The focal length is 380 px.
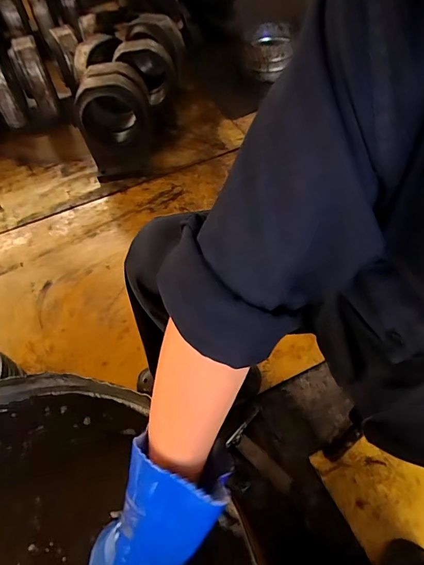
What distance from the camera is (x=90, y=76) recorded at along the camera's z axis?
1.341 meters

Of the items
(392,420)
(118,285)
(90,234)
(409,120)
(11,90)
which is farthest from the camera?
(11,90)

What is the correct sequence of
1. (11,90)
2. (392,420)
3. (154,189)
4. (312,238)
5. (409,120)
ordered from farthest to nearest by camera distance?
1. (11,90)
2. (154,189)
3. (392,420)
4. (312,238)
5. (409,120)

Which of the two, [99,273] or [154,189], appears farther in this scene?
[154,189]

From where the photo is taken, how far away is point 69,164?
1557mm

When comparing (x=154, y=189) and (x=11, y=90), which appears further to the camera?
(x=11, y=90)

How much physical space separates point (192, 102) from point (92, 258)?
41.95 inches

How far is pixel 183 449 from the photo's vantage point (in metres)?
0.301

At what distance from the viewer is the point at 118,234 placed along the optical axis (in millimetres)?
1255

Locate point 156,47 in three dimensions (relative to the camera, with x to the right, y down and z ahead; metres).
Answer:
(-0.243, -1.021, 1.659)

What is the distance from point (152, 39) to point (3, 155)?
0.828 m

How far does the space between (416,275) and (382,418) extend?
162 mm

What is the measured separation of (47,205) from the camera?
4.497 feet

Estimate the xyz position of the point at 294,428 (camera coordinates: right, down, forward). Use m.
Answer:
(0.175, 0.311, 0.813)

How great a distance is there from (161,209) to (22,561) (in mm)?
1080

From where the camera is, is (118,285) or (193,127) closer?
(118,285)

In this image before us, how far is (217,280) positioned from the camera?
0.257 m

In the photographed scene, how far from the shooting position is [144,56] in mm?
1716

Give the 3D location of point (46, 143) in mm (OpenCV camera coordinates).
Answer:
(-742, -622, 1711)

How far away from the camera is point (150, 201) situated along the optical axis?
1.370m

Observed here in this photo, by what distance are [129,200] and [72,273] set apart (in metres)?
0.348

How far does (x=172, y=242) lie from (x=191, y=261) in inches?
7.60

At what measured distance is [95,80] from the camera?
133.3 cm
